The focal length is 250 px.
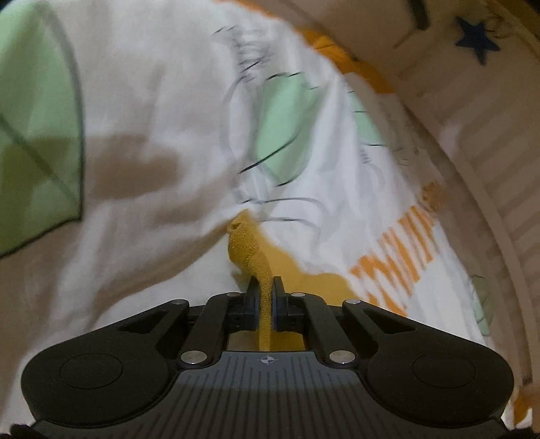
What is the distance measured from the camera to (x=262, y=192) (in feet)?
0.603

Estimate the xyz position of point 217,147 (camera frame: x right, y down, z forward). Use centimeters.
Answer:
(-2.9, -4.6, 14.1)

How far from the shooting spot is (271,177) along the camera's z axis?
189 mm

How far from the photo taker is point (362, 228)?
0.284 m

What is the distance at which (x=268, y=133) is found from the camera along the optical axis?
0.181 metres

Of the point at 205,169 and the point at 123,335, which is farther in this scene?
the point at 205,169

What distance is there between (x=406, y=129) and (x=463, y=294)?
0.486 m

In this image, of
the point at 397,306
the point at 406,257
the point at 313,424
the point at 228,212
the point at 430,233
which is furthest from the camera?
the point at 430,233

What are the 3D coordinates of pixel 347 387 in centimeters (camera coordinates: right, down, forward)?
(1.9, 3.9, 4.9)

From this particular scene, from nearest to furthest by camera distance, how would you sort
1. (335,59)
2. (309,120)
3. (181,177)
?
(181,177), (309,120), (335,59)

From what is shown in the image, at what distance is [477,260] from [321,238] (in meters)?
0.853

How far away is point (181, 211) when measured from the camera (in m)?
0.126

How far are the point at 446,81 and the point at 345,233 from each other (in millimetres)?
1008

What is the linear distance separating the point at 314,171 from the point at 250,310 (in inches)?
7.35

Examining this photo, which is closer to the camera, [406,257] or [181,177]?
[181,177]

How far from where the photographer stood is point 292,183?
8.77 inches

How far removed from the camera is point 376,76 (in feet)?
1.962

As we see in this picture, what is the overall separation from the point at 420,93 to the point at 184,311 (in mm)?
1136

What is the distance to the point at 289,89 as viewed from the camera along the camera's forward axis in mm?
198

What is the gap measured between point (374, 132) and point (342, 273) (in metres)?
0.270

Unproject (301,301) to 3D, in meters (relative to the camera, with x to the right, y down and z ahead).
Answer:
(0.014, 0.031, 0.099)

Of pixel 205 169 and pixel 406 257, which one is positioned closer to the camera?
pixel 205 169

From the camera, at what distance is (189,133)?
12.5 cm
